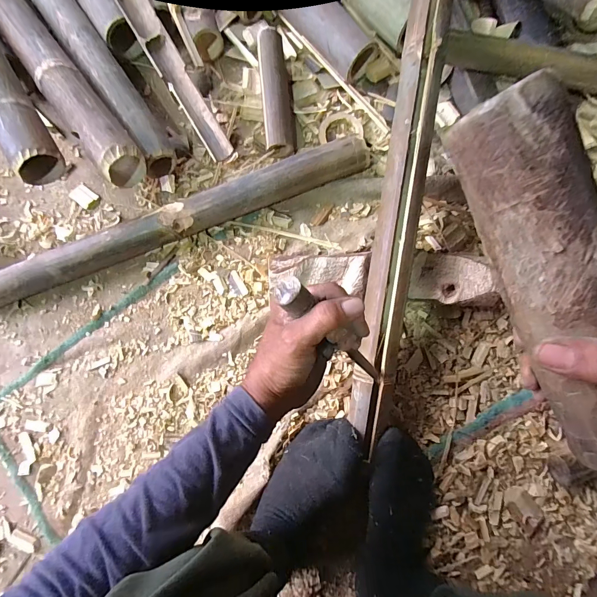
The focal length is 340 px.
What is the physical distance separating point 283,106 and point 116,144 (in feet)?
0.856

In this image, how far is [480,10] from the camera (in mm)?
584

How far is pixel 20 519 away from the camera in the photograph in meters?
0.501

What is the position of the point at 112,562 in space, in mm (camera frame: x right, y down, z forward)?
(-128, 181, 234)

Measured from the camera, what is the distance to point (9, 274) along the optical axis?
1.652 feet

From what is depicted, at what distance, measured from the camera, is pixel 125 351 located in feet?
1.751

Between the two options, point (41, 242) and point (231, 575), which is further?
point (41, 242)

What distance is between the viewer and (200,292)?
0.547 meters

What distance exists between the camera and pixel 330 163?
0.508 metres

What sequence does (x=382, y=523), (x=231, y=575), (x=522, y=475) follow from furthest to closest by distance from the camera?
(x=522, y=475) > (x=382, y=523) > (x=231, y=575)

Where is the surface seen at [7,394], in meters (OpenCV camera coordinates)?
(-0.446, 0.147, 0.524)

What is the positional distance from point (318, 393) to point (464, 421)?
0.217 meters

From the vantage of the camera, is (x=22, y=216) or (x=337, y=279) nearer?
(x=337, y=279)

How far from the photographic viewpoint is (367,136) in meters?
0.573

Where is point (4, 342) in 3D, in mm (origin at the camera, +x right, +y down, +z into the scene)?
(-467, 70, 543)

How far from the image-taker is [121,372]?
529 millimetres

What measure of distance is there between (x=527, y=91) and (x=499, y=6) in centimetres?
57.5

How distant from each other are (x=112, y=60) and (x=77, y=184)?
20.6 cm

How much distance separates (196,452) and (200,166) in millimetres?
472

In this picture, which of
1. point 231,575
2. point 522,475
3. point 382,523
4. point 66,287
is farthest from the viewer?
point 66,287

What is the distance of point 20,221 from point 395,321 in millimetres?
624

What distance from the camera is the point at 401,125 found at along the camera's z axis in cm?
43.5

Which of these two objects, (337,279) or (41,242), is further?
(41,242)
